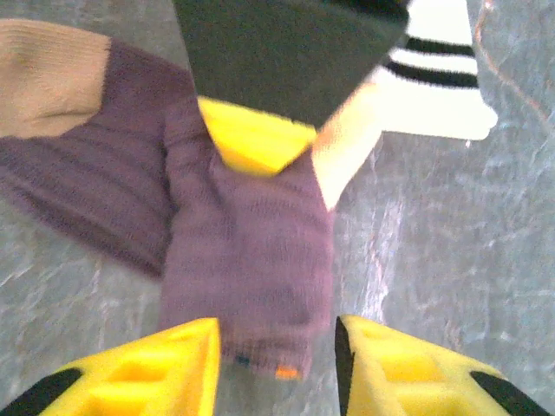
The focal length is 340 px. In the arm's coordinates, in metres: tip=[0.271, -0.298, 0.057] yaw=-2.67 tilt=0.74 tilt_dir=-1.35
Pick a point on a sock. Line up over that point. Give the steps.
Sock: pixel (428, 74)
Spot straight below the gripper: (274, 333)
Gap right in the image ~ 0.087 m
Gap up in the image ~ 0.120 m
Image right, in the arm's axes = (cos(yaw), sin(yaw)) = (cos(-2.67), sin(-2.67)) = (-0.891, -0.454)
Image up, in the arm's axes = (-sin(yaw), cos(yaw)) = (0.454, -0.891)
Move = gap right * image right + gap up * image up = 0.087 * (-0.891, -0.454) + 0.120 * (0.454, -0.891) = (-0.023, -0.146) m
New position = tip + move = (0.271, -0.298) + (-0.023, -0.146) = (0.248, -0.444) m
Length of the move = sqrt((-0.023)**2 + (-0.146)**2) = 0.148 m
Lined up before moving (within 0.02 m)? 0.148 >= 0.02, so no
